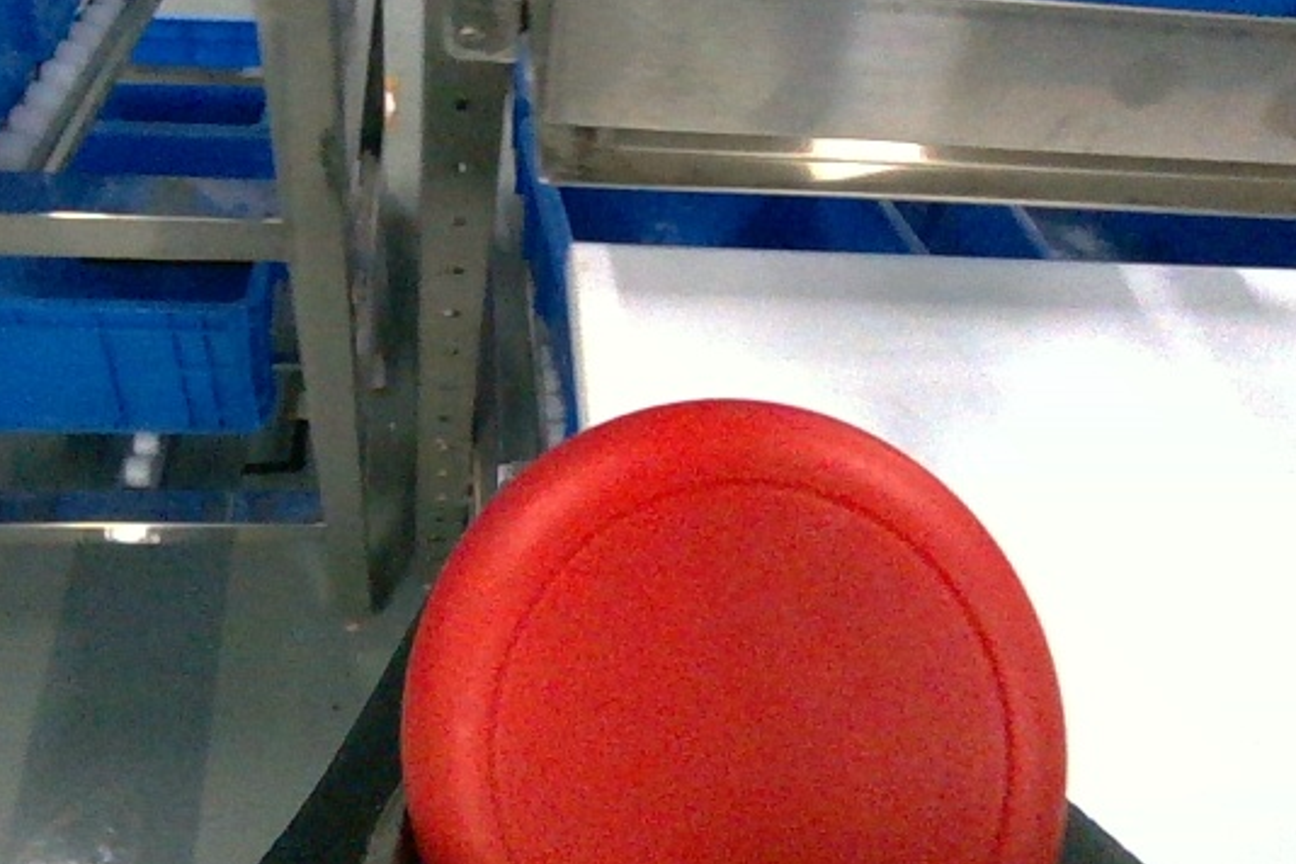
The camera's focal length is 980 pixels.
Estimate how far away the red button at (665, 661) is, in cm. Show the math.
Actual span: about 4.2 cm
Endpoints: (411, 661), (1049, 661)
Span in pixels = 1049 - 411 = 638 px
Distance from the camera = focal length * actual span / span in pixels = 980 * 4.2 / 638 = 6.5 cm
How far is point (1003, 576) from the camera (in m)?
0.065
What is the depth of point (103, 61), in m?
0.755
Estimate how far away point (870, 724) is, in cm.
6.2
